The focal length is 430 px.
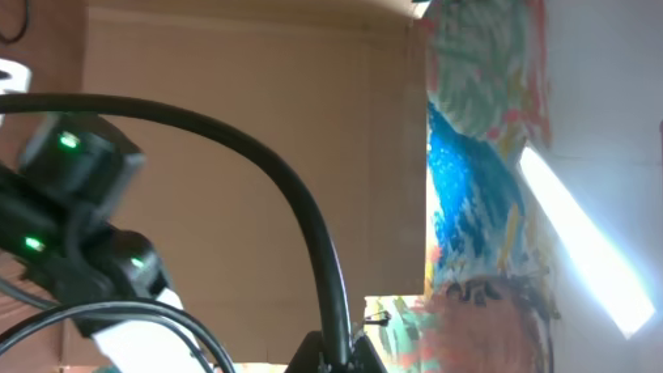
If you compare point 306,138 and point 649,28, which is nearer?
point 306,138

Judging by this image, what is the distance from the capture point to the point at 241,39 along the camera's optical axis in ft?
3.211

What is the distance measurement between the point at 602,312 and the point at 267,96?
2134 millimetres

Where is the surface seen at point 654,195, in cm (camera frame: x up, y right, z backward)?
(-4.3, 153.7, -196.2)

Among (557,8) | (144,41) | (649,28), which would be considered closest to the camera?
(144,41)

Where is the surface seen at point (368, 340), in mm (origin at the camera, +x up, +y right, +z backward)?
(-31, 7, -84)

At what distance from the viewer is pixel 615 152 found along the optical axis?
214.8 centimetres

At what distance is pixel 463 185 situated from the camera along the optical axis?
2367 millimetres

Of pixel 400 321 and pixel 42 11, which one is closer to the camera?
pixel 42 11

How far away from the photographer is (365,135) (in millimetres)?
980

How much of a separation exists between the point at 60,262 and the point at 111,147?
0.299 ft

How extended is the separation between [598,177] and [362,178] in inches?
71.83

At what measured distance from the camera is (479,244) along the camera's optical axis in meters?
2.328

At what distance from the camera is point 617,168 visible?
2126mm

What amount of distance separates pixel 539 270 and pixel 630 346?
54.7cm

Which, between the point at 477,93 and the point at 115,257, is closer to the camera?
the point at 115,257

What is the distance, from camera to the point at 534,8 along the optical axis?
2531mm

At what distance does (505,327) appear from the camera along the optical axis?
7.463 feet

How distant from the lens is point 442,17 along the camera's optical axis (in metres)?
2.497

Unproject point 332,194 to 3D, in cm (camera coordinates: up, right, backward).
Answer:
(-1.8, 0.3, -96.4)

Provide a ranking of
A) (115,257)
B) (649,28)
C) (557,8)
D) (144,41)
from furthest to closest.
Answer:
(557,8) > (649,28) > (144,41) > (115,257)

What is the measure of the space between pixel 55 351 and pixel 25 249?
2.380ft

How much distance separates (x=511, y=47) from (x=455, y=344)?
5.710ft
